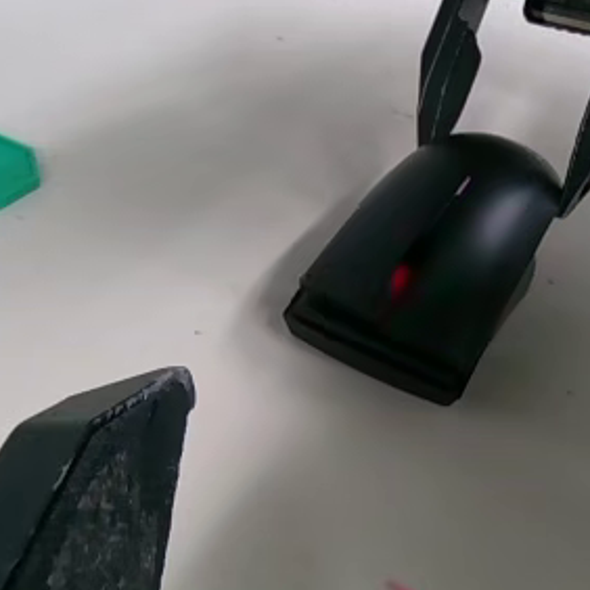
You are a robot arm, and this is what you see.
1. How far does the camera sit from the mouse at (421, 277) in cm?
About 23.9 cm
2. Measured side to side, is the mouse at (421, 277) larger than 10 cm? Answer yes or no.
No
